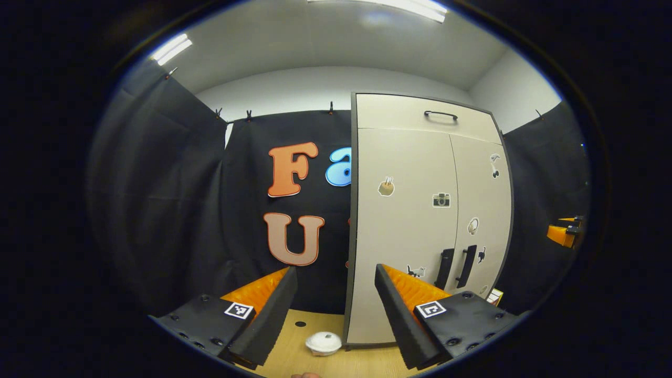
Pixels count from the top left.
distance from the surface at x=391, y=287 to the surface at x=206, y=137 is roughly 99.7 centimeters
Weighing the surface at x=411, y=161 against the surface at x=206, y=137 for camera distance, the nearer is the surface at x=411, y=161.
The surface at x=276, y=153 sits 85.6 centimeters from the camera.
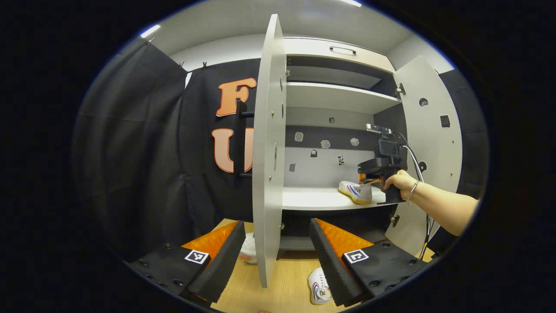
distance from the surface at x=359, y=154 to the surface at x=199, y=154 is roughly 91.2 centimeters
Weighing the surface at x=359, y=154 against the surface at x=225, y=136 for camera distance, the nearer is the surface at x=359, y=154.
The surface at x=212, y=238 sits 9.5 centimeters from the camera.
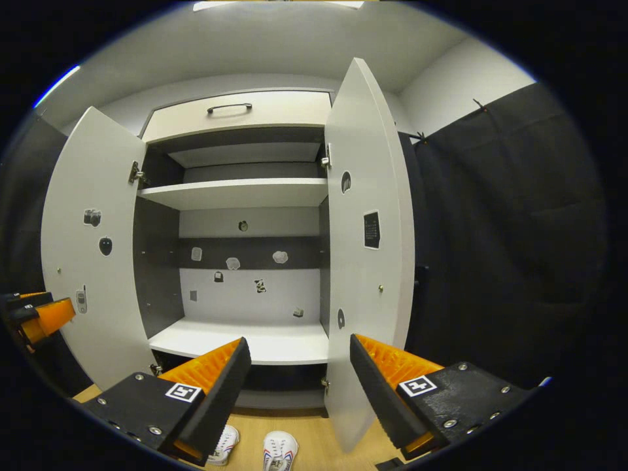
distance from the surface at x=294, y=112 to the surface at x=297, y=209 is roughly 32.6 centimeters
Weighing the surface at x=313, y=279 against the surface at x=133, y=231 for camera distance, the nearer is the surface at x=133, y=231.
The surface at x=320, y=252 sits 62.1 centimeters from the camera.
